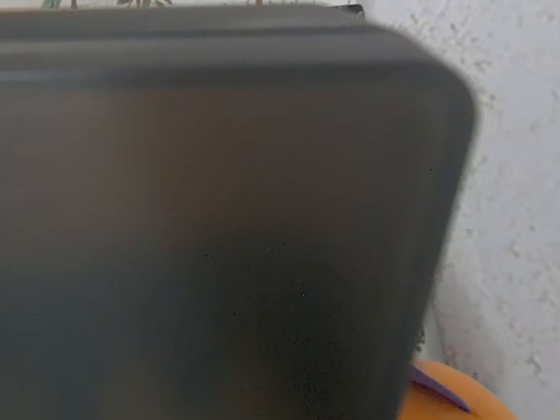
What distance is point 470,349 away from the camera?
0.424 m

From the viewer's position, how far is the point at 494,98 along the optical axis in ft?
1.258

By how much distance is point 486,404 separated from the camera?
0.290 m

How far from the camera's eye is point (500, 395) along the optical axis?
41.6cm

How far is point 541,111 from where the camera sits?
368 mm

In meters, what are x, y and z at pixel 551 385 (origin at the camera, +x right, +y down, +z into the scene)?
(0.154, 0.094, 0.395)

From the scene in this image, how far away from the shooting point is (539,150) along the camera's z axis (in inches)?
14.63

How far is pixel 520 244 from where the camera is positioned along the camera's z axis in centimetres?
39.0

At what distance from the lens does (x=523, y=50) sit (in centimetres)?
36.8

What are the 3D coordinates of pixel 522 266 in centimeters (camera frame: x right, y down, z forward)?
(14.3, 2.8, 39.2)

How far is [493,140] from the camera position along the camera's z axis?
15.29 inches
